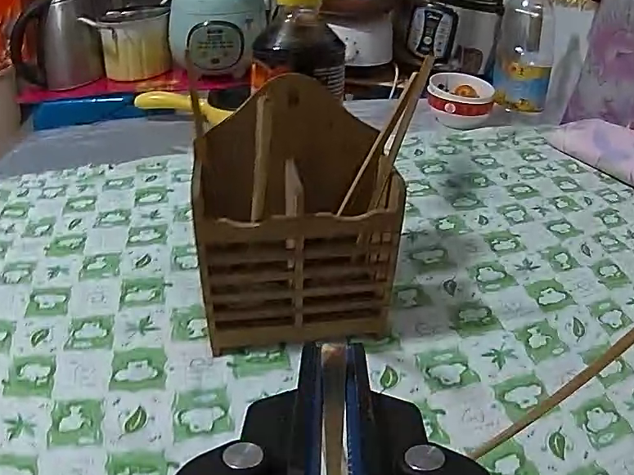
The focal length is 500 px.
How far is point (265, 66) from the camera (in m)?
0.362
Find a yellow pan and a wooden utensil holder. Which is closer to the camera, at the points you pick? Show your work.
Yellow pan: at (151, 101), depth ≈ 82.0 cm
Wooden utensil holder: at (297, 275), depth ≈ 35.8 cm
Depths: 35.8 < 82.0
Closer: wooden utensil holder
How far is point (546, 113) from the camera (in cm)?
88.6
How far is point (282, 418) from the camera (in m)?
0.092
